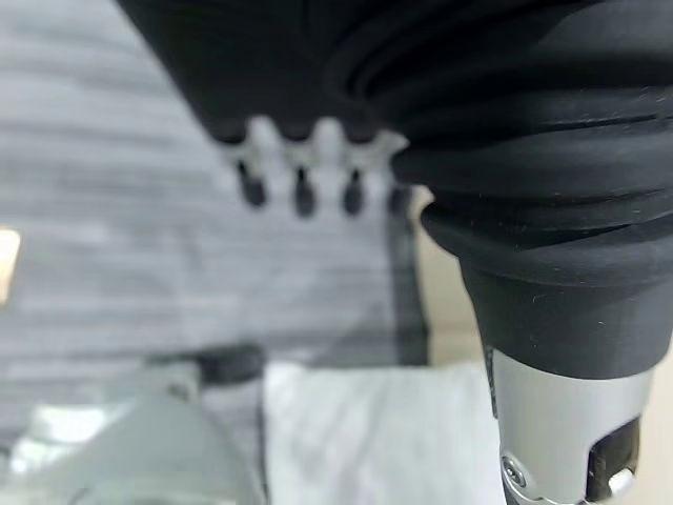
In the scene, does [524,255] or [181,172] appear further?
[181,172]

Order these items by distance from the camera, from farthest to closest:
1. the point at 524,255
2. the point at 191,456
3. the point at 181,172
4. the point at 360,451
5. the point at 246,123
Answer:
the point at 181,172
the point at 360,451
the point at 191,456
the point at 246,123
the point at 524,255

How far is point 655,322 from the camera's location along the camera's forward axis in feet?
0.225

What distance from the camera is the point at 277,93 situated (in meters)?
0.083

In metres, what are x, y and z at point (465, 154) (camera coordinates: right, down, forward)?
(0.022, -0.022, 0.061)

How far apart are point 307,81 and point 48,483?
224 mm

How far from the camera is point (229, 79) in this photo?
0.257ft

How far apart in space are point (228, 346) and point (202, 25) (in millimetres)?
506

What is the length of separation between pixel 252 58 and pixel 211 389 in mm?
506

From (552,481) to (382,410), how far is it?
0.944 ft

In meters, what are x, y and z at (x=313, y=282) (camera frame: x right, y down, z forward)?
(-0.053, 0.020, 0.579)

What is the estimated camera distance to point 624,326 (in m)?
0.066

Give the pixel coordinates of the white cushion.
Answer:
(369, 431)

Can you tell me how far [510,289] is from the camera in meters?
0.074

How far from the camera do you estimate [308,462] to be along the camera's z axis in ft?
1.239

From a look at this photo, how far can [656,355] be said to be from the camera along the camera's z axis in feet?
0.242

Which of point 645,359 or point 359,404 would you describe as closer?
point 645,359

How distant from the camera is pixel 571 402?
0.249 ft
